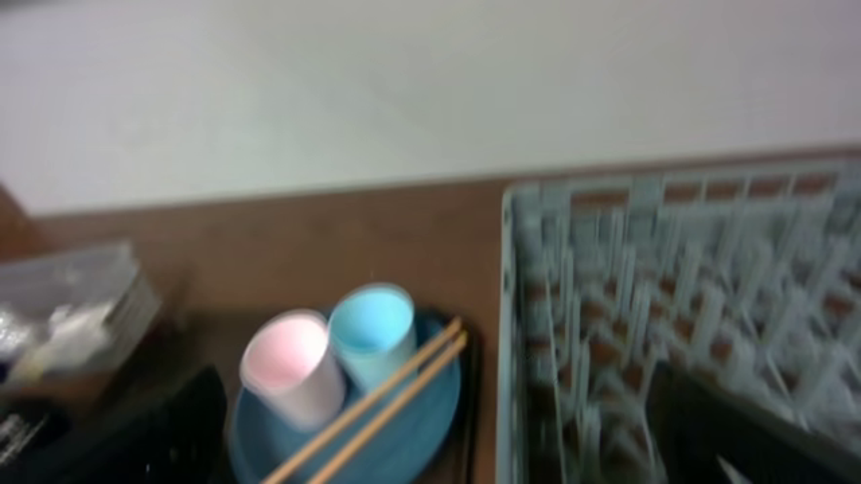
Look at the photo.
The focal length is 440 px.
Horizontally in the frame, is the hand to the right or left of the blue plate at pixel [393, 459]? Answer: right
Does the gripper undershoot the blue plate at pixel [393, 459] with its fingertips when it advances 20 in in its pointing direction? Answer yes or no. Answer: no
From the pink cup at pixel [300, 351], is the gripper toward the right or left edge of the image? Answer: right
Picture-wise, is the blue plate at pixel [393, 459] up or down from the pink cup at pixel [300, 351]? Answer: down
